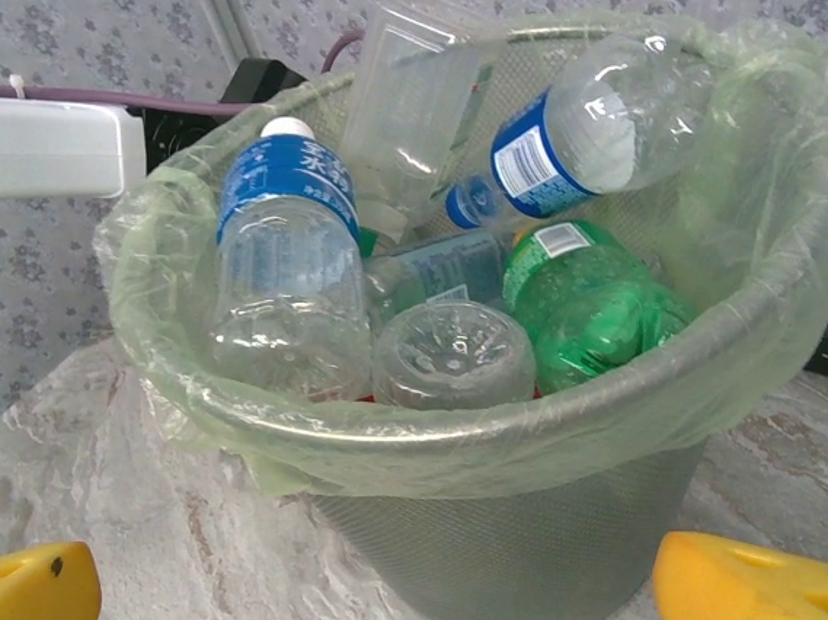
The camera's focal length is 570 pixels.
What distance lies between the blue label at (x=283, y=166) and the tips of the gripper in cm?

Close to 19 centimetres.

Straight-line distance, gripper fingertips to the bin at (x=515, y=523) in cm?

I estimate 13 centimetres.

How far past the fingertips, in the pointing direction, is the bottle at (x=288, y=334) in cm?

11 centimetres ahead.

The bottle at (x=288, y=334), left of the hand or right of it?

Left!

